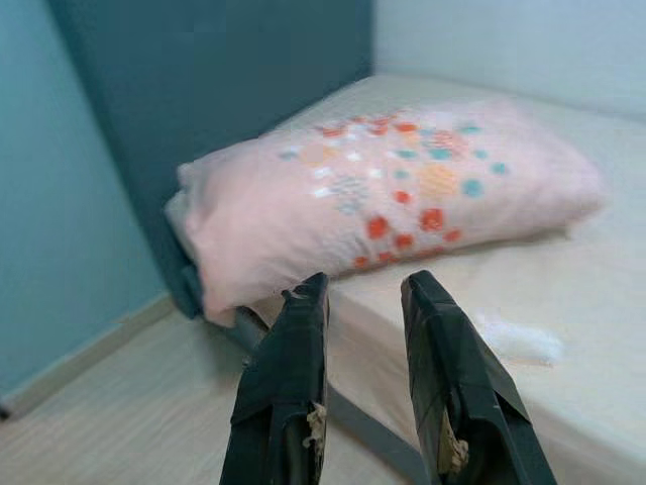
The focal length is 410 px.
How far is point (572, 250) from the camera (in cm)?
61.3
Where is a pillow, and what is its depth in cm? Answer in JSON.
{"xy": [361, 192], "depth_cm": 54.9}
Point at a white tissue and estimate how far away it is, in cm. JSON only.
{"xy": [512, 341], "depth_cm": 49.7}
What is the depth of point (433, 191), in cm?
55.0
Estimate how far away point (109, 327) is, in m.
1.047
